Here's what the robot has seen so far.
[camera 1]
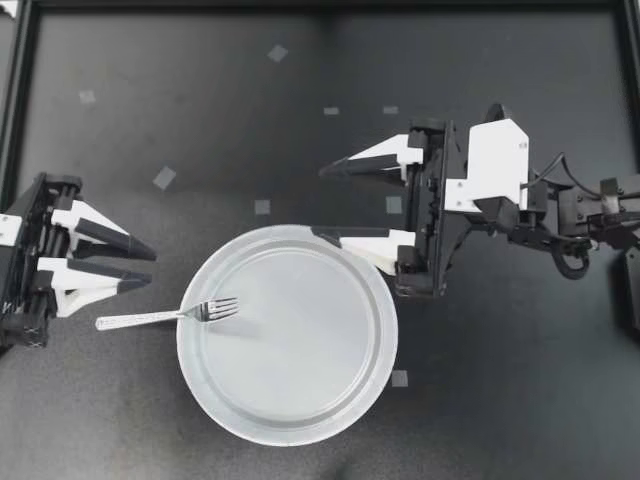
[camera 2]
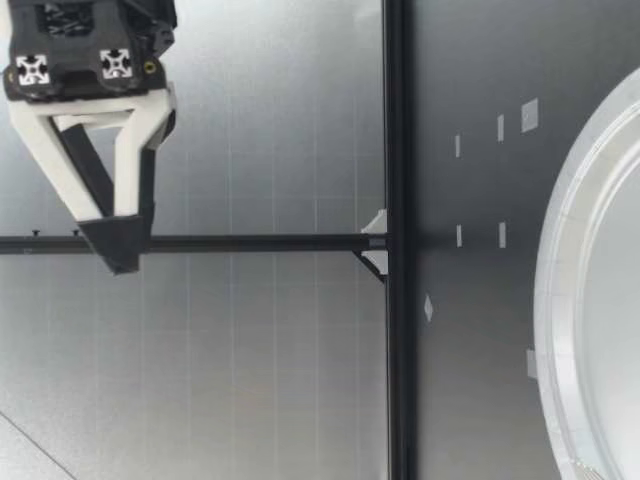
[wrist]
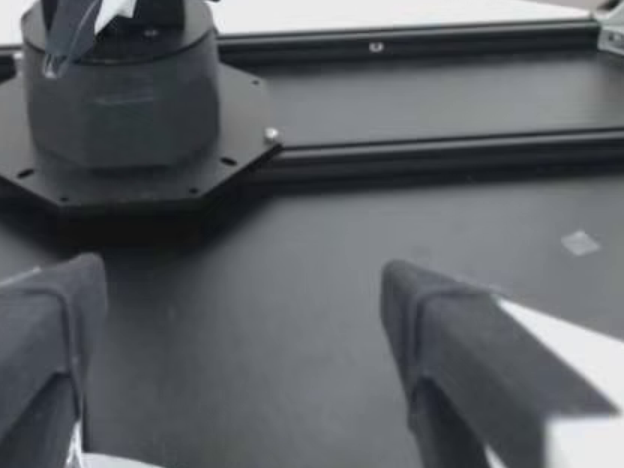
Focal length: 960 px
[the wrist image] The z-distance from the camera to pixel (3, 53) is 71.5 centimetres.
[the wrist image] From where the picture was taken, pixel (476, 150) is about 64.8 centimetres away.
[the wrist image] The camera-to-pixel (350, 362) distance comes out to 49.0 centimetres.
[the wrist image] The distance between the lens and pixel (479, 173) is 64.7 centimetres.
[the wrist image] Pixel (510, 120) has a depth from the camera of 70.4 centimetres.
